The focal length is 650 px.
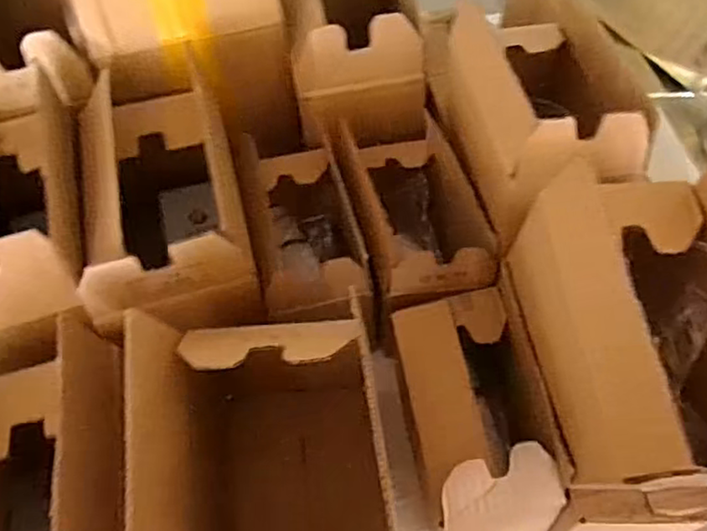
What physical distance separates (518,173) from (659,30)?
0.778ft

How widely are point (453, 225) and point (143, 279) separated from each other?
29.5 cm

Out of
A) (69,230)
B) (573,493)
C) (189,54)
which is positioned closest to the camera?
(573,493)

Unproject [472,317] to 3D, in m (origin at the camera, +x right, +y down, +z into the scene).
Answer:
(0.098, 0.043, 0.537)

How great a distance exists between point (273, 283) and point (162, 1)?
0.29m

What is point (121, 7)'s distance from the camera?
60.2 centimetres

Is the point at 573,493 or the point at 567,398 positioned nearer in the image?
the point at 567,398

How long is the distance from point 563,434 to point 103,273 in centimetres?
33.3

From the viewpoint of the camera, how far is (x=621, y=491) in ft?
1.46

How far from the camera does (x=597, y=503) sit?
0.45 metres

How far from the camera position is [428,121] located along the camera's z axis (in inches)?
24.89

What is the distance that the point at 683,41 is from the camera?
0.56m

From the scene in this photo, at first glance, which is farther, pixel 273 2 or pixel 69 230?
pixel 273 2

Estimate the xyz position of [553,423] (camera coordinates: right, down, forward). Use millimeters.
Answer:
(135, 106, 434)

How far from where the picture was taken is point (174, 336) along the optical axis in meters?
0.45

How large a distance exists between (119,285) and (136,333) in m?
0.07

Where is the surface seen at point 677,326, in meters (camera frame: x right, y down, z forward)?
(0.203, 0.038, 0.404)

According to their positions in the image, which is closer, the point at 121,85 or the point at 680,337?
the point at 680,337

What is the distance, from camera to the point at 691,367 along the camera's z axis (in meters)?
0.40

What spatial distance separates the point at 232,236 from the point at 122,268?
80mm

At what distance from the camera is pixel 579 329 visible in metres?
0.37

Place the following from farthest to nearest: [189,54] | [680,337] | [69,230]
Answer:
1. [189,54]
2. [69,230]
3. [680,337]

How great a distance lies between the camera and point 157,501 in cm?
38.8
